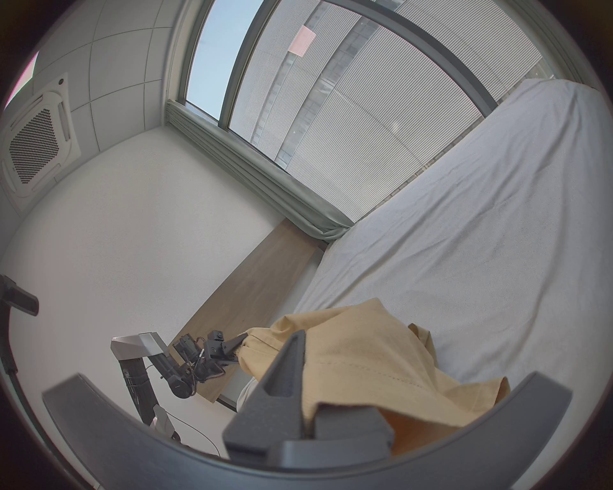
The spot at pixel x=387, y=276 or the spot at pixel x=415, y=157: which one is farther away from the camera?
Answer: the spot at pixel x=415, y=157
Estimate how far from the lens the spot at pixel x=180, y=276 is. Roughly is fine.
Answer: around 90 cm
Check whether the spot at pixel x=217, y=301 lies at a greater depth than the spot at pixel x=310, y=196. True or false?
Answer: false
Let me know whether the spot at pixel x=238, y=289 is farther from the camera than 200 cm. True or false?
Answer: false
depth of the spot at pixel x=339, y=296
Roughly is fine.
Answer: around 70 cm
